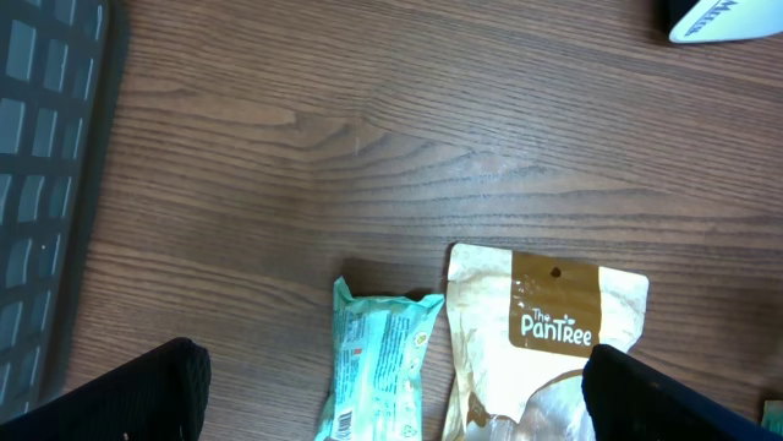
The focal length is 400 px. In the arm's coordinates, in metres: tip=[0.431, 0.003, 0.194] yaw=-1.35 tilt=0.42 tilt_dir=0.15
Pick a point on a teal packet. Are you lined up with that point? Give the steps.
Teal packet: at (382, 325)
Where the gripper would land: (382, 256)
Offset right in the picture ≈ 0.000 m
Offset up in the picture ≈ -0.042 m
Picture right, in the arm's axes = (cos(yaw), sin(yaw)) = (cos(-1.35), sin(-1.35)) = (0.219, -0.976)
Picture up, in the arm's axes = (-sin(yaw), cos(yaw)) = (0.976, 0.219)
Move = offset right * picture right + offset up * picture up = 0.000 * (0.219, -0.976) + (-0.042) * (0.976, 0.219) = (-0.041, -0.009) m
Target = tip + move = (0.431, 0.003) + (-0.041, -0.009) = (0.390, -0.006) m
Length of the move = sqrt((-0.041)^2 + (-0.009)^2) = 0.042 m
Lined up (within 0.02 m)? 0.042 >= 0.02, so no
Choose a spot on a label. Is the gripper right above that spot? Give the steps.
Label: at (556, 289)
Where the gripper would land: (382, 256)
Offset right in the picture ≈ 0.123 m
Offset up in the picture ≈ -0.020 m
Picture right, in the arm's axes = (cos(yaw), sin(yaw)) = (cos(-1.35), sin(-1.35)) = (0.219, -0.976)
Picture up, in the arm's axes = (-sin(yaw), cos(yaw)) = (0.976, 0.219)
Move = offset right * picture right + offset up * picture up = 0.123 * (0.219, -0.976) + (-0.020) * (0.976, 0.219) = (0.007, -0.124) m
Target = tip + move = (0.431, 0.003) + (0.007, -0.124) = (0.438, -0.121) m
Length of the move = sqrt(0.007^2 + (-0.124)^2) = 0.124 m
Lined up (within 0.02 m)? 0.124 >= 0.02, so no
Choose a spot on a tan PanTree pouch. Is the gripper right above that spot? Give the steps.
Tan PanTree pouch: at (536, 306)
Where the gripper would land: (382, 256)
Offset right in the picture ≈ 0.106 m
Offset up in the picture ≈ -0.031 m
Picture right, in the arm's axes = (cos(yaw), sin(yaw)) = (cos(-1.35), sin(-1.35)) = (0.219, -0.976)
Picture up, in the arm's axes = (-sin(yaw), cos(yaw)) = (0.976, 0.219)
Move = offset right * picture right + offset up * picture up = 0.106 * (0.219, -0.976) + (-0.031) * (0.976, 0.219) = (-0.007, -0.110) m
Target = tip + move = (0.431, 0.003) + (-0.007, -0.110) = (0.424, -0.107) m
Length of the move = sqrt((-0.007)^2 + (-0.110)^2) = 0.110 m
Lined up (within 0.02 m)? 0.110 >= 0.02, so no
